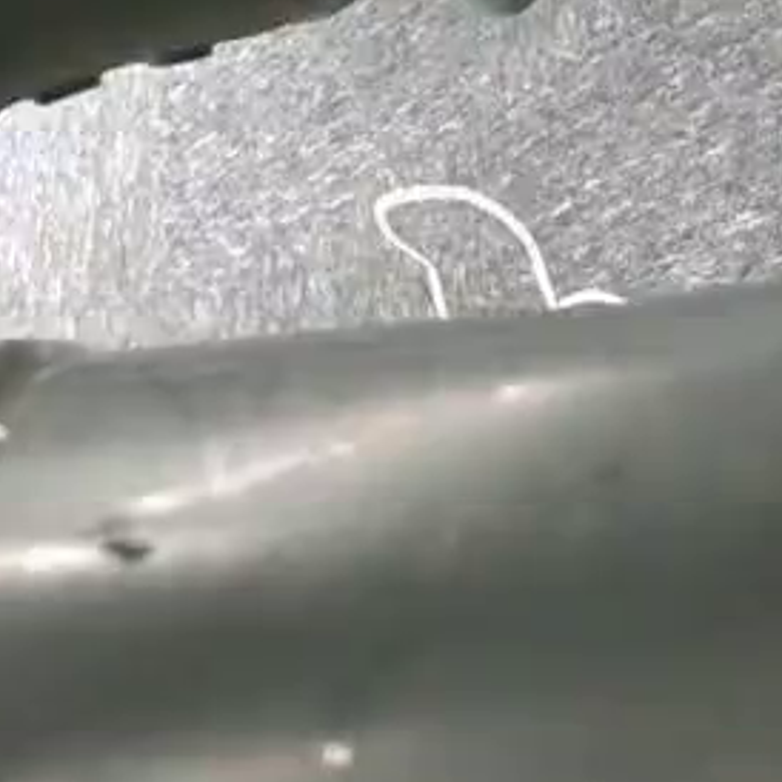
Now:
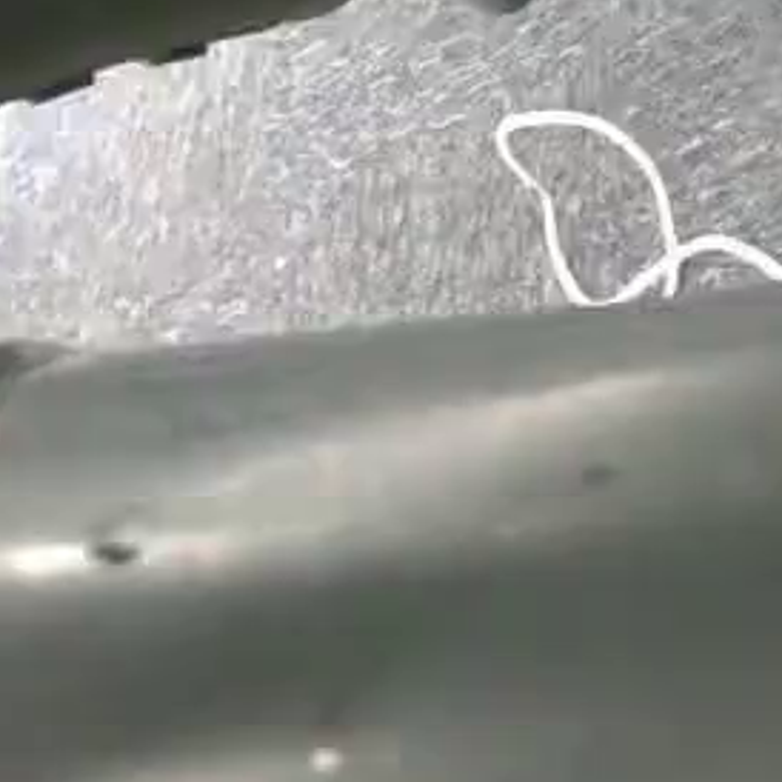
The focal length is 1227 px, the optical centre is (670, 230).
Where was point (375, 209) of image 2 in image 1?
[274, 292]
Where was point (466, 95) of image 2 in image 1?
[354, 175]
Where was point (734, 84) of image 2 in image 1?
[598, 146]
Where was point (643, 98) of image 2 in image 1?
[517, 166]
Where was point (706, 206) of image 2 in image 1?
[580, 263]
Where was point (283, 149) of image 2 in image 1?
[183, 240]
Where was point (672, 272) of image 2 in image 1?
hidden
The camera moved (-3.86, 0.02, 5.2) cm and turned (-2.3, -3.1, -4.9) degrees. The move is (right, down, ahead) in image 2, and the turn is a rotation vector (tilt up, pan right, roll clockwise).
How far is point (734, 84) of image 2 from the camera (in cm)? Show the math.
In image 1: (598, 146)
Lens distortion: small
Without the rotation = (598, 146) rotated by (2.3, 3.1, 4.9) degrees = (674, 94)
Disparity in x = 674 - 734 = -60 px
Pixels from centre = 674 - 670 = 4 px
Depth = (focal length * move right - pixels from centre * move ahead) / disparity = (1227 * (-3.86) - 4 * 5.2) / (-60) = (-4736.22 - 20.8) / (-60) = -4757.02 / (-60) = 79.3 cm
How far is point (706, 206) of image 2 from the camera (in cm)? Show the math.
In image 1: (580, 263)
Lens distortion: small
Without the rotation = (580, 263) rotated by (2.3, 3.1, 4.9) degrees = (646, 209)
Disparity in x = 646 - 706 = -60 px
Pixels from centre = 646 - 670 = -24 px
Depth = (focal length * move right - pixels from centre * move ahead) / disparity = (1227 * (-3.86) - (-24) * 5.2) / (-60) = (-4736.22 - (-124.8)) / (-60) = -4611.42 / (-60) = 76.9 cm
